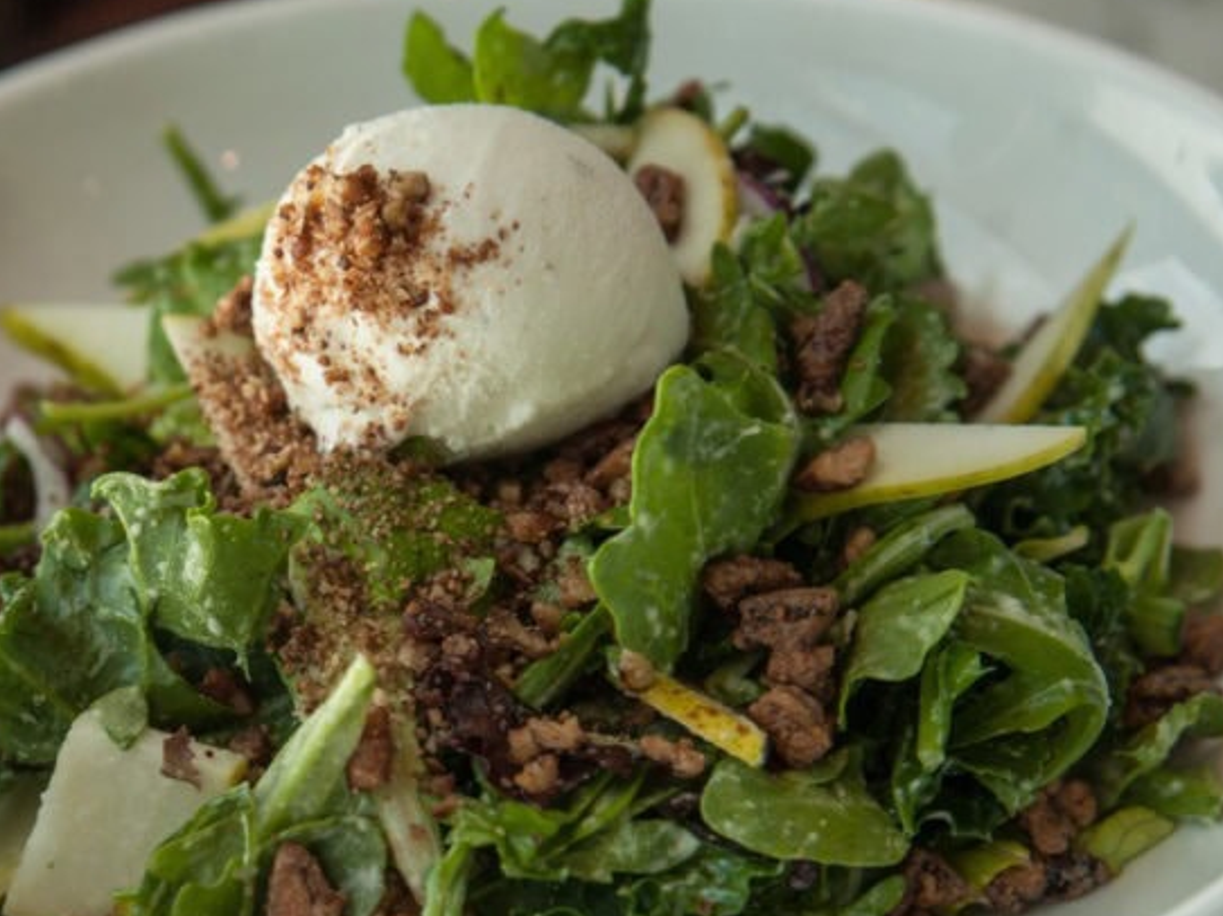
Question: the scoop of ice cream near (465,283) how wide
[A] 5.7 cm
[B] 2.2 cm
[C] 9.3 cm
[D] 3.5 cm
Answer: A

